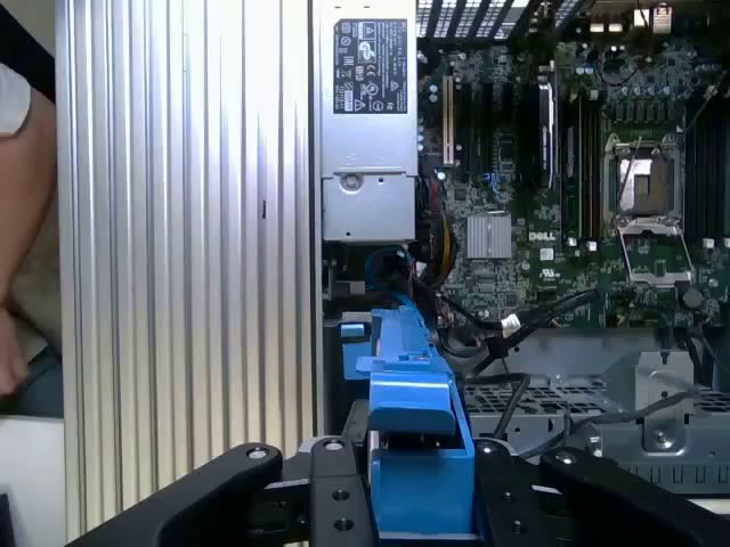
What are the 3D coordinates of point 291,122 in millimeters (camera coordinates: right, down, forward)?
(-78, -164, 472)

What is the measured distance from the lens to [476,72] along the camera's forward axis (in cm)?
44.1

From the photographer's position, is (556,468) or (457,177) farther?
(457,177)

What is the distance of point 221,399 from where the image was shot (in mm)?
480

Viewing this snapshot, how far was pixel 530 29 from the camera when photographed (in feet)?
1.37

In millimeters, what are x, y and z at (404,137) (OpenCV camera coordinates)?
(26, -95, 304)

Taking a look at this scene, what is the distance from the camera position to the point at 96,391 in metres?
0.48

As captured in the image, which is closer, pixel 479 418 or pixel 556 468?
pixel 556 468

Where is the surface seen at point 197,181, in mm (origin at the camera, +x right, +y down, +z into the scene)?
(-177, -102, 473)

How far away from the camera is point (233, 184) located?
474 millimetres

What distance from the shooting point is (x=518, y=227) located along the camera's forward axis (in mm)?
449

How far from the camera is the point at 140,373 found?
47.9 cm

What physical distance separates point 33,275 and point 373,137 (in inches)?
27.22

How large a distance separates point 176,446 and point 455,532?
45.9cm

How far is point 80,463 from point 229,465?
501mm

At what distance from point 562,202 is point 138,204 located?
1.431ft

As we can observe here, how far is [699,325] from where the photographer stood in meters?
0.45

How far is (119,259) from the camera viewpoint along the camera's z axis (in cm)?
47.7

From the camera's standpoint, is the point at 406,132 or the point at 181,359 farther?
the point at 181,359

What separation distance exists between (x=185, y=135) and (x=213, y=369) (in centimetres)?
25.0

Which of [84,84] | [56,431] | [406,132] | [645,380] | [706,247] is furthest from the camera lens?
[56,431]

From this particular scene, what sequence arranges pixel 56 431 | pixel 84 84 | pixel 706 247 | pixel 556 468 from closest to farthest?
pixel 556 468
pixel 706 247
pixel 84 84
pixel 56 431

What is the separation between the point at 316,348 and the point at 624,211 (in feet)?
1.12
